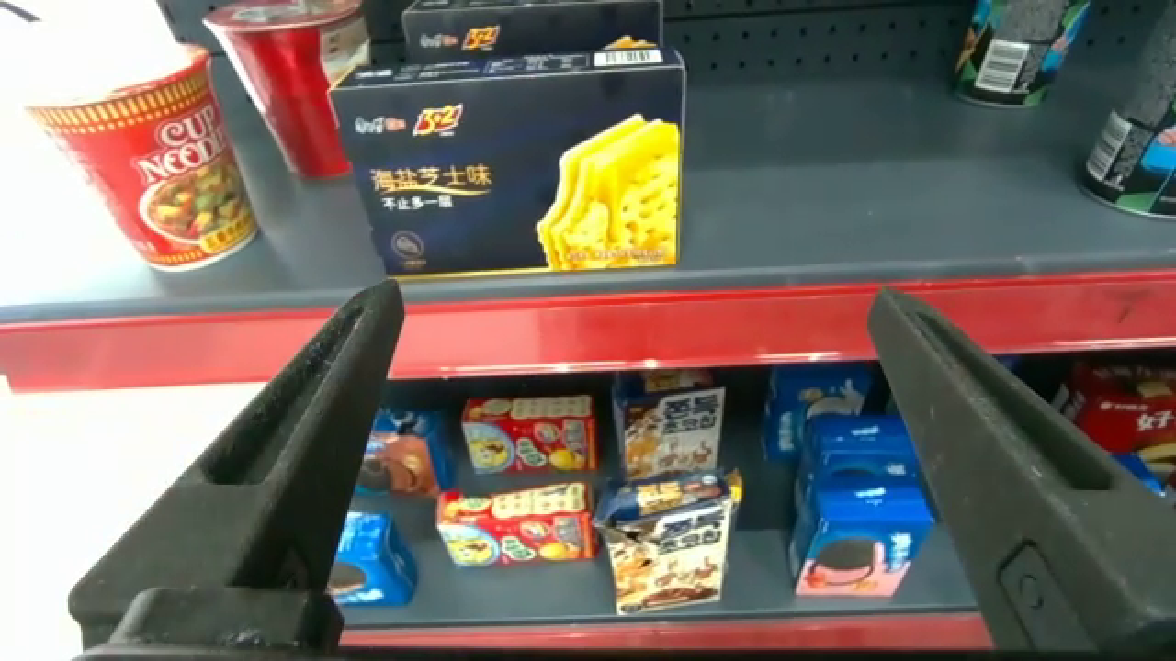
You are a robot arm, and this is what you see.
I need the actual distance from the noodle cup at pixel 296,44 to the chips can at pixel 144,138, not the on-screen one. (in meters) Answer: 0.104
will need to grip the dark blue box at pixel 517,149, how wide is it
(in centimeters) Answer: 10.1
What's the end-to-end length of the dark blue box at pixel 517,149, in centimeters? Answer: 15.4
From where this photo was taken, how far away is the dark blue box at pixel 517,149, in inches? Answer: 10.9
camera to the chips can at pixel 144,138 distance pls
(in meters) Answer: 0.294
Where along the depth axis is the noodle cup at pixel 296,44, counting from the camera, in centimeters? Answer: 35.0
